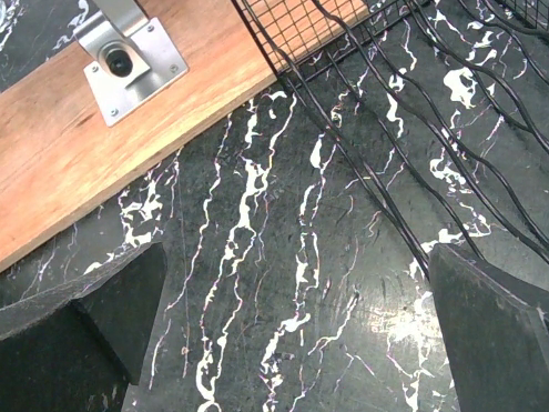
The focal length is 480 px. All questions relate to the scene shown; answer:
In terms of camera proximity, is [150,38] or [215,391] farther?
[150,38]

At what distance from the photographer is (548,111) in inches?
13.52

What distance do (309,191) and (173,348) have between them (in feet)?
0.54

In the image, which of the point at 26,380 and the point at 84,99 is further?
the point at 84,99

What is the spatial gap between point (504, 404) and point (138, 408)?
1.113ft

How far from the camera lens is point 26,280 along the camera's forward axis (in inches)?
18.46

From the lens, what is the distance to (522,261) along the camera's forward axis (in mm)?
313

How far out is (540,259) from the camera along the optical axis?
309 mm

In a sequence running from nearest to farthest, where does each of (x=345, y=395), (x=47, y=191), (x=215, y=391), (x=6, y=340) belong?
(x=6, y=340) < (x=345, y=395) < (x=215, y=391) < (x=47, y=191)

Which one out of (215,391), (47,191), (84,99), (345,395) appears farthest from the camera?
(84,99)

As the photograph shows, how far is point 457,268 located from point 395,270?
0.23m

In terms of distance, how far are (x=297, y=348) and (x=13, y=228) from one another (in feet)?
1.03

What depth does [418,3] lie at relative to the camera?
0.40 m

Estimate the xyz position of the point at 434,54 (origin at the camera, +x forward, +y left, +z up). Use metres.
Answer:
(0.398, -0.137, 0.129)

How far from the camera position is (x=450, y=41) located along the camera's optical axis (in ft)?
1.30

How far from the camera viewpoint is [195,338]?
38.1 cm

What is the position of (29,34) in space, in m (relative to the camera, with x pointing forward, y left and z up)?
(0.631, 0.317, 0.222)

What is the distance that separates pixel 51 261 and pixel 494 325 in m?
0.45

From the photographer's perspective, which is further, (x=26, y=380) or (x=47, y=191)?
(x=47, y=191)

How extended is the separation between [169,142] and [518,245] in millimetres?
308

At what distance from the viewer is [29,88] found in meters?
0.56

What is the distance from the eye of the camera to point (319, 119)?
417 mm

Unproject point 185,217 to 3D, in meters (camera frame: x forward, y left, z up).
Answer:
(0.429, 0.077, -0.009)
